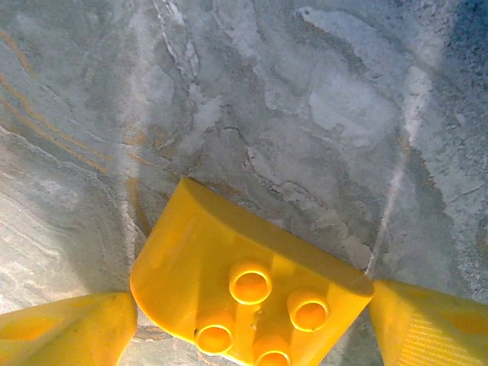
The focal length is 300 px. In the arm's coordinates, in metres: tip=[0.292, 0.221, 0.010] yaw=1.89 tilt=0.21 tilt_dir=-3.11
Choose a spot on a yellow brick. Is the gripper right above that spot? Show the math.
Yellow brick: at (222, 252)
Going straight down, the gripper lands at: (248, 296)
Error right in the picture ≈ -0.006 m
Error up in the picture ≈ 0.025 m
Picture right, in the arm's axes = (cos(yaw), sin(yaw)) = (cos(1.89), sin(1.89)) = (-0.314, 0.949)
Picture up, in the arm's axes = (-sin(yaw), cos(yaw)) = (-0.949, -0.314)
Move = error right · picture right + error up · picture up = -0.006 · (-0.314, 0.949) + 0.025 · (-0.949, -0.314) = (-0.022, -0.014) m
New position = tip + move = (0.292, 0.221) + (-0.022, -0.014) = (0.270, 0.207) m
Distance to move = √((-0.022)² + (-0.014)²) = 0.026 m
Lined up (within 0.02 m)? 0.026 ≥ 0.02, so no
